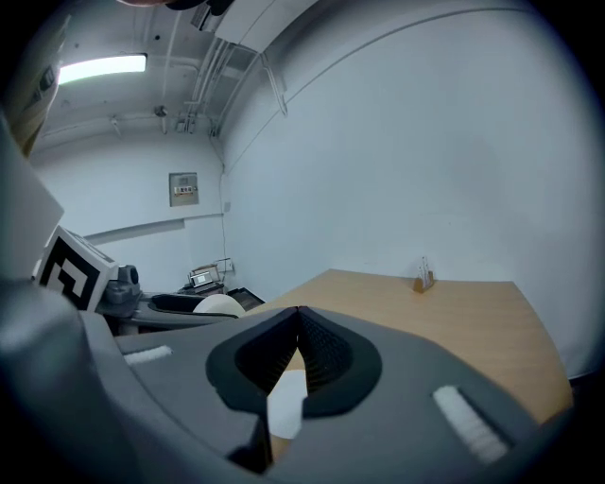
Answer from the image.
whats closer to the camera the spot at (408, 307) or the spot at (334, 135) -> spot at (408, 307)
whats closer to the camera the spot at (352, 304) or the spot at (199, 230) -> spot at (352, 304)
whats closer to the camera the spot at (405, 173) or the spot at (189, 224) -> spot at (405, 173)
From the camera, how far is the spot at (238, 280) in centimetres? Number only. -> 218.6
